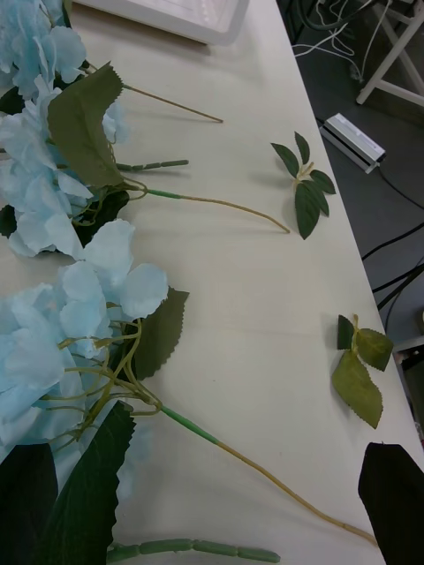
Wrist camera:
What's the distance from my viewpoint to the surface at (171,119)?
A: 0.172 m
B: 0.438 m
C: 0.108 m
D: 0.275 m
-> B
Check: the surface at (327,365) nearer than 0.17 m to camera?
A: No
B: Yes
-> A
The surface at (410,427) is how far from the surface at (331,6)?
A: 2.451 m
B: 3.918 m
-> B
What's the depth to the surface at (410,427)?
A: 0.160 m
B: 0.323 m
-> B
